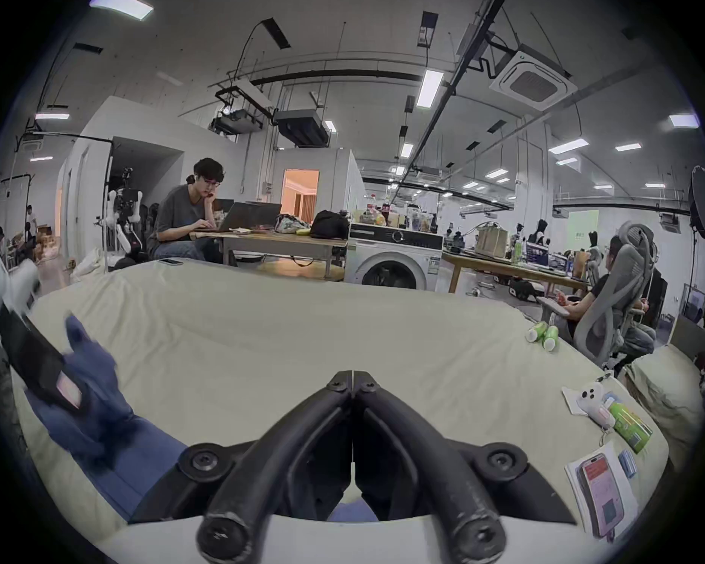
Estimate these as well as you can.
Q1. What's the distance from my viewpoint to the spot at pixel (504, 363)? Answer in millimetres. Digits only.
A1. 405

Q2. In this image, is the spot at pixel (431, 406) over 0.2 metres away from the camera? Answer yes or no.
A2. Yes.

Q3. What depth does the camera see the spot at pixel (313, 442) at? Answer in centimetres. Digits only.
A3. 6.3

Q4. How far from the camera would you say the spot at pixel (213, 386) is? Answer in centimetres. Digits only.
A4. 27.4

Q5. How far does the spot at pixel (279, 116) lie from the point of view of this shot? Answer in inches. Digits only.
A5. 160.0

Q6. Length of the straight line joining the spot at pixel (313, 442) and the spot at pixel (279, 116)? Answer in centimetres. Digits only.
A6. 604.5

